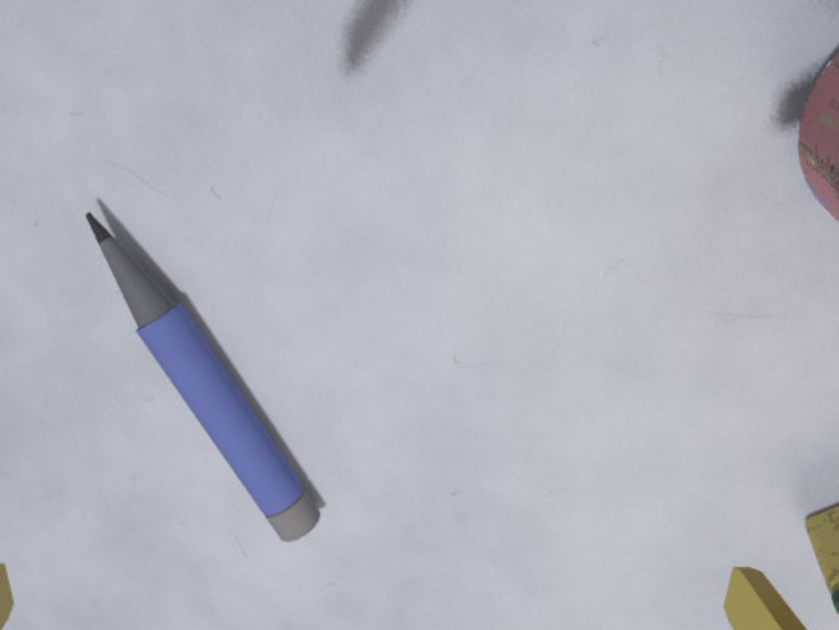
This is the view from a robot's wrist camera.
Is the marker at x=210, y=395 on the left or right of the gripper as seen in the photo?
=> Left.
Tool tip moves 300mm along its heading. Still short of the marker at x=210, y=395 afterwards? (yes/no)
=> No.
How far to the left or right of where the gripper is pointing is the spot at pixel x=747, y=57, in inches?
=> About 3.5in to the right, I think.
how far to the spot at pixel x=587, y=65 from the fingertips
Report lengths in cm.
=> 14.9cm away.
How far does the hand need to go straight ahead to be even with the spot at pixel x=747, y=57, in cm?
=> Approx. 11.8cm.
